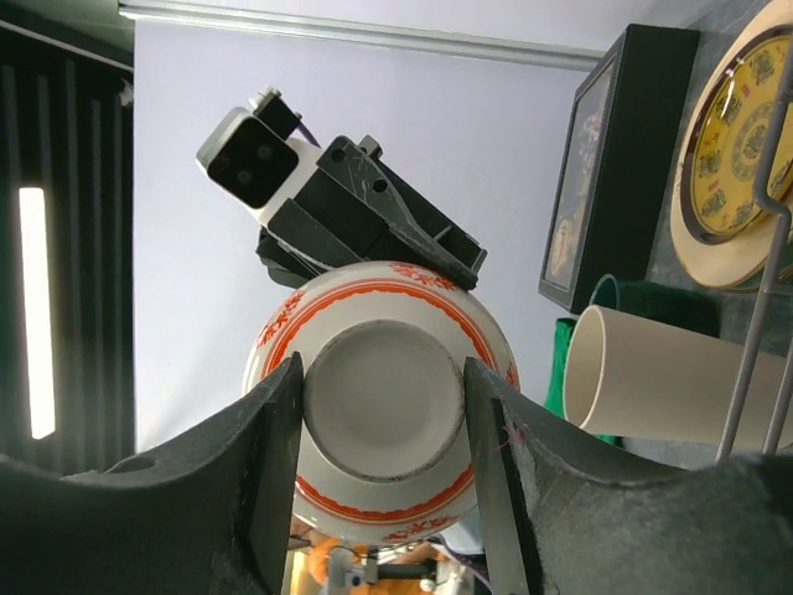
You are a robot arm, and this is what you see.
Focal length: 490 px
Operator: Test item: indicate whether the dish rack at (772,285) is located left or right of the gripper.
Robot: right
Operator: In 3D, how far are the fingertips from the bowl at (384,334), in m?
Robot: 0.013
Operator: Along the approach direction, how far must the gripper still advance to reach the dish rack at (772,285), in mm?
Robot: 66
